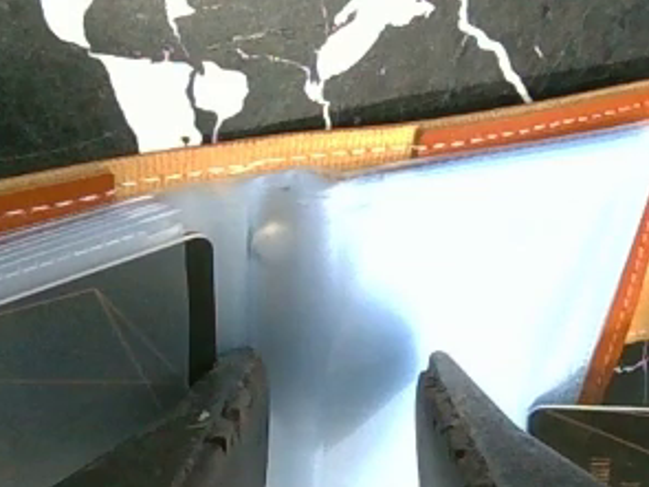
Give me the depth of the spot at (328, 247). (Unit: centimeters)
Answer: Maybe 13.1 centimeters.
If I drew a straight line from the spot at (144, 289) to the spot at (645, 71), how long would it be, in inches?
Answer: Around 3.7 inches, point to point.
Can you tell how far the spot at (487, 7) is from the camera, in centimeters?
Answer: Roughly 14.0 centimeters.
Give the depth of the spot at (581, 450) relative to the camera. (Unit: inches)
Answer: I'd estimate 7.1 inches.
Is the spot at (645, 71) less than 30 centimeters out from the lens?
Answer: yes
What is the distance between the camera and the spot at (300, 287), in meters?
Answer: That's 0.134 meters.
